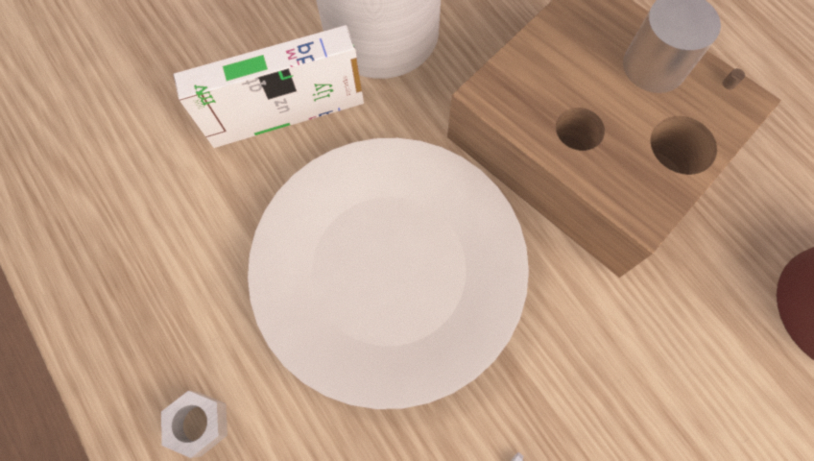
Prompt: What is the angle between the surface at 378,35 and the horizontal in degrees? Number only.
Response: 90

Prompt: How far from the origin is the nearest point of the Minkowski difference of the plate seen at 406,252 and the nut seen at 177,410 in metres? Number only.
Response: 0.05

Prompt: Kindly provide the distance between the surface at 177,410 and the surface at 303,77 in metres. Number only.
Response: 0.26

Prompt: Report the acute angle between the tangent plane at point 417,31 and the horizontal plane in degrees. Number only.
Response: 90

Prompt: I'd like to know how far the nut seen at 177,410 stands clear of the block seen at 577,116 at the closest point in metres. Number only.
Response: 0.27

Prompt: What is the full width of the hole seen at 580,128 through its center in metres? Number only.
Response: 0.04

